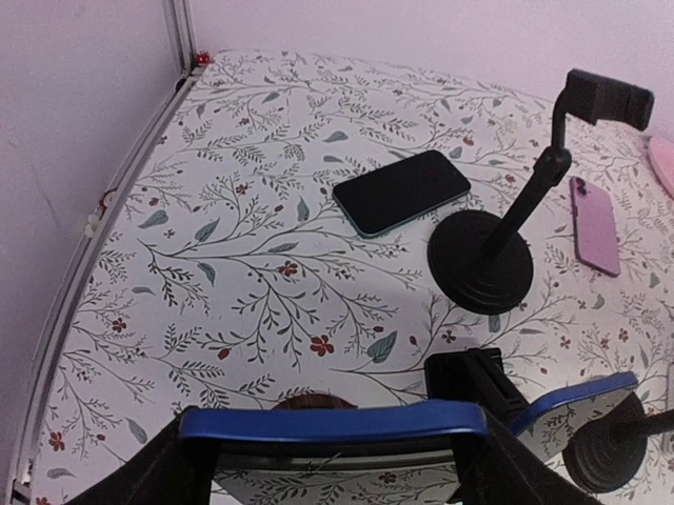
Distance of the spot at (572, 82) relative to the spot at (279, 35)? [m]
Close to 0.48 m.

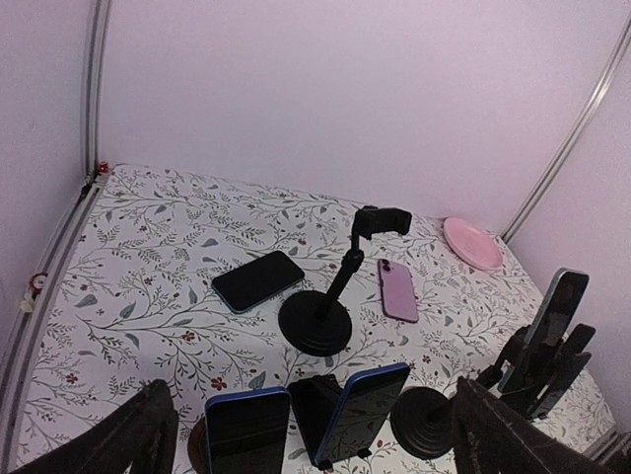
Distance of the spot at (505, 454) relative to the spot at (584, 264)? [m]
Close to 0.97 m.

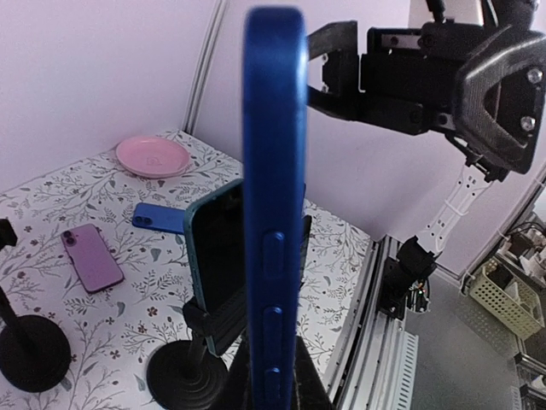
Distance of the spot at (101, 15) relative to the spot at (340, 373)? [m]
Close to 0.82 m.

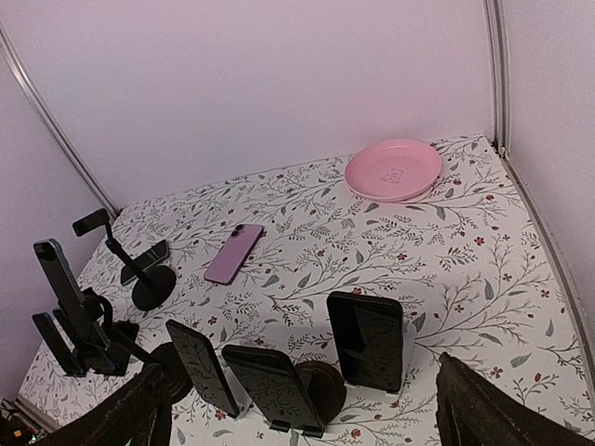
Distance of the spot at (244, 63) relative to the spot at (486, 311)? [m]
Close to 0.64 m.

